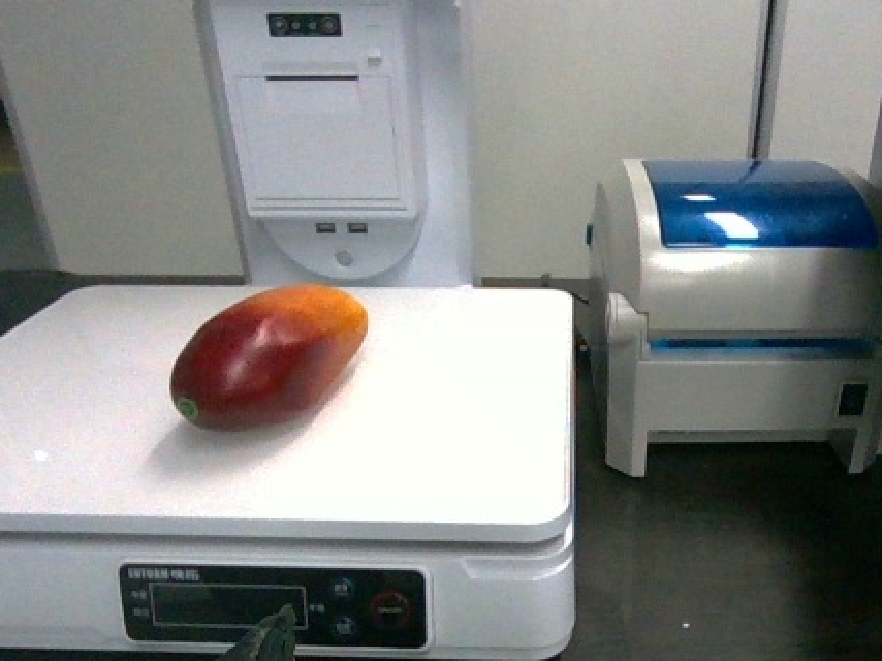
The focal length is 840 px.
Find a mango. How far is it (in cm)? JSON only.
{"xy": [269, 358], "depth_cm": 37.8}
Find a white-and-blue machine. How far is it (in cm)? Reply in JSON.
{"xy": [748, 310], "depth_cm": 48.1}
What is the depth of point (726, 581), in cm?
45.0
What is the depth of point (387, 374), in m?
0.465
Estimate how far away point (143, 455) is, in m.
0.386
